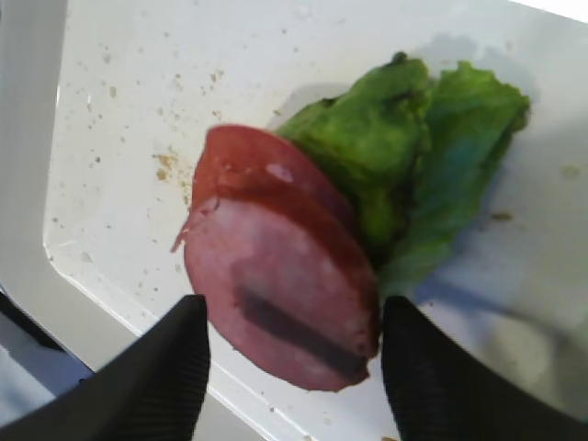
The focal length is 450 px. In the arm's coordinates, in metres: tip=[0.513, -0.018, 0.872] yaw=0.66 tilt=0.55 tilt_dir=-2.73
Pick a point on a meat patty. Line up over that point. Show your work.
Meat patty: pixel (282, 275)
Spot straight below the gripper: (295, 330)
Gap right in the picture: about -0.002 m
Gap up in the picture: about 0.017 m
Picture right, in the arm's axes = (cos(yaw), sin(yaw)) = (cos(0.66), sin(0.66)) = (0.790, 0.613)
Picture up, in the arm's axes = (-sin(yaw), cos(yaw)) = (-0.613, 0.790)
Move = gap right * picture right + gap up * picture up = -0.002 * (0.790, 0.613) + 0.017 * (-0.613, 0.790) = (-0.012, 0.012) m
New position = tip + move = (0.513, -0.018) + (-0.012, 0.012) = (0.501, -0.006) m
Length of the move = sqrt((-0.012)^2 + 0.012^2) = 0.017 m
Lined up before moving (within 0.02 m)? 0.017 < 0.02, so yes
